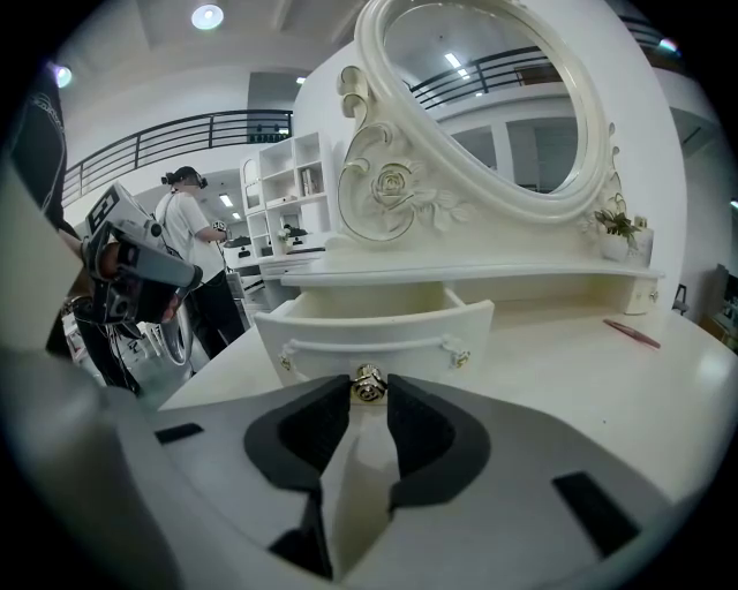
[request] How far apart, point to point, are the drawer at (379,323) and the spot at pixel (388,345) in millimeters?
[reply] around 16 mm
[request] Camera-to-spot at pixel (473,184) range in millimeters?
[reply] around 204 mm
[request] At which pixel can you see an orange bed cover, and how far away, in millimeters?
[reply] not in the image
